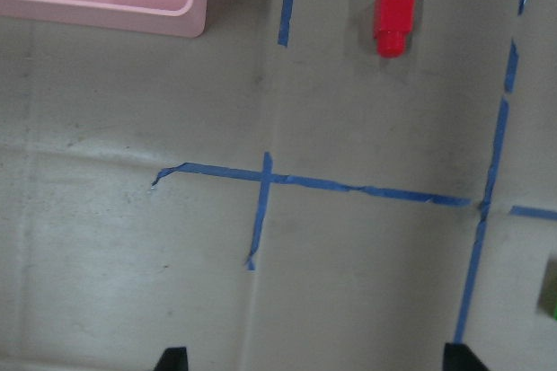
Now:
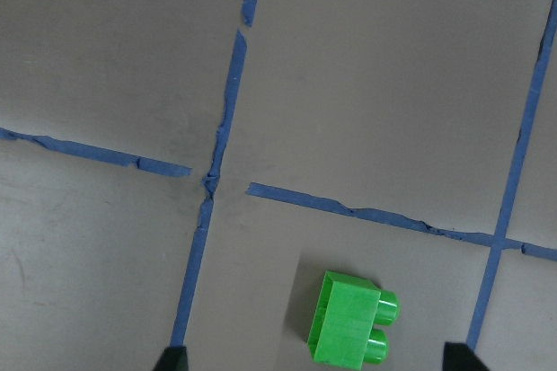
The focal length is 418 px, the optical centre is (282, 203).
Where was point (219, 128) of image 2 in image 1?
[490, 169]
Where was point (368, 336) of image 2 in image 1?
out of view
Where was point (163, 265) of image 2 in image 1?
[451, 270]
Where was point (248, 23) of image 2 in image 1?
[509, 90]
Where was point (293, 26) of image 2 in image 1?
[541, 90]
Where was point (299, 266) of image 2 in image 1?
[548, 263]
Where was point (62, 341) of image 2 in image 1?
[381, 329]
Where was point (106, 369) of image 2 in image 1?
[412, 347]
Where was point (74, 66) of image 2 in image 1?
[388, 134]
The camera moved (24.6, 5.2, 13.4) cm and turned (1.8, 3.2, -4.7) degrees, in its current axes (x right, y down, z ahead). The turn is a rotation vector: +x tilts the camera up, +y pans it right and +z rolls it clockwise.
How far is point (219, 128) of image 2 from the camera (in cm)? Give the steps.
Same point in image 1: (490, 169)
Lens distortion: small
Without the rotation = (490, 169) rotated by (-1.8, -3.2, 4.7) degrees = (463, 199)
Shift in x = 463 - 219 = 244 px
Pixels from centre = 463 - 282 = 181 px
Depth = (focal length * move right - pixels from centre * move ahead) / shift = (418 * 24.6 - 181 * 13.4) / 244 = (10282.8 - 2425.4) / 244 = 7857.4 / 244 = 32.2 cm
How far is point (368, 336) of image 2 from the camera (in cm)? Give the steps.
Same point in image 1: out of view, so can't triangulate
Depth by eye: about 31.1 cm
